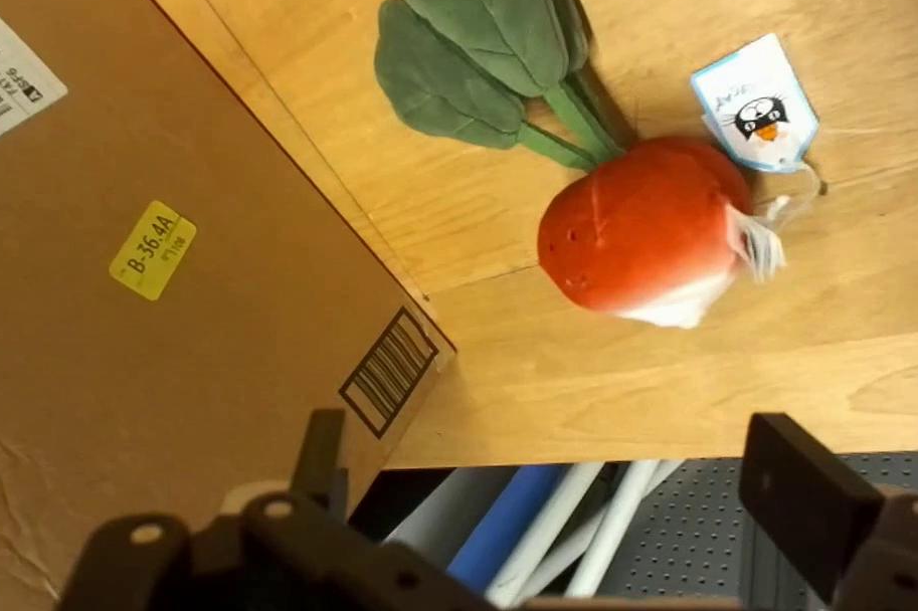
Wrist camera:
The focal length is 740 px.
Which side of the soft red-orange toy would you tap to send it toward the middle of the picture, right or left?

right

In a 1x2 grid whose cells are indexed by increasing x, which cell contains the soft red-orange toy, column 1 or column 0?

column 1

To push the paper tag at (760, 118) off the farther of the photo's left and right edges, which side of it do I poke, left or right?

right

